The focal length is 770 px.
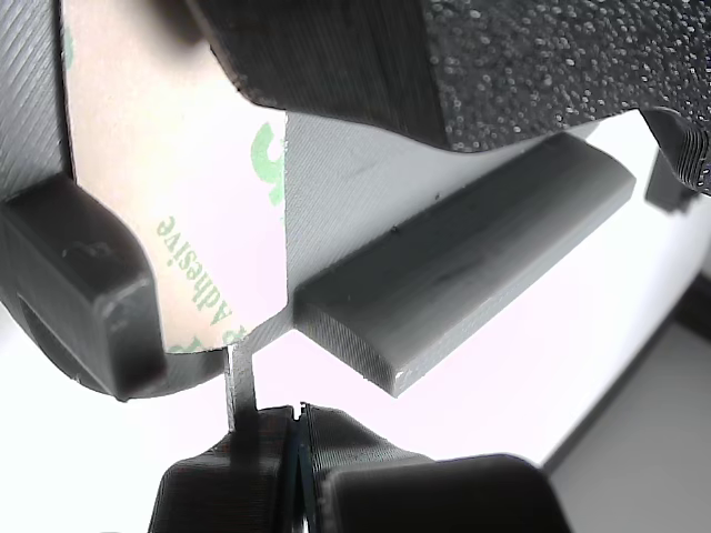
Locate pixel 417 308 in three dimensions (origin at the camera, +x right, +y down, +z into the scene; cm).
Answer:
(0.8, 0.4, 11.9)

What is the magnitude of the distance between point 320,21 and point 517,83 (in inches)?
0.69

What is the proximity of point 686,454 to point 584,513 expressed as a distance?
151 mm

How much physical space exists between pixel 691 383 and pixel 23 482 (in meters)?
0.848

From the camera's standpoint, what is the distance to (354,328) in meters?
0.114

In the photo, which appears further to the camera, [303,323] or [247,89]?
[303,323]

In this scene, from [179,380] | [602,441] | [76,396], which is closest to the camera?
[179,380]

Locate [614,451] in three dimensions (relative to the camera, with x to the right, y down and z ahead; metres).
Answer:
(0.268, 0.182, 0.777)

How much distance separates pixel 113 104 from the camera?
7.4cm

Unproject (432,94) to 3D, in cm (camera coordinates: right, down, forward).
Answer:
(0.5, -1.6, 6.1)

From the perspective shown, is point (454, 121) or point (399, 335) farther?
point (399, 335)

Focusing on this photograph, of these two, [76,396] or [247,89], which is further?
[76,396]

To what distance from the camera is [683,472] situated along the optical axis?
0.759 metres

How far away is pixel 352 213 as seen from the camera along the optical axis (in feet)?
0.397

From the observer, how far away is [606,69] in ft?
0.206

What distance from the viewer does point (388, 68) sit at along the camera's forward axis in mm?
60

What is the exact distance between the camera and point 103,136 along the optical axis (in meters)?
0.075

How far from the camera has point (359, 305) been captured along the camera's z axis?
11.8 cm

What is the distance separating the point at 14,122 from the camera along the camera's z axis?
65 mm

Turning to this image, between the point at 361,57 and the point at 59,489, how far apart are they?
0.443 ft

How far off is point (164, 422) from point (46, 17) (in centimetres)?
12.9

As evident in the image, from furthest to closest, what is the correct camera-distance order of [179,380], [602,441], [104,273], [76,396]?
[602,441] → [76,396] → [179,380] → [104,273]
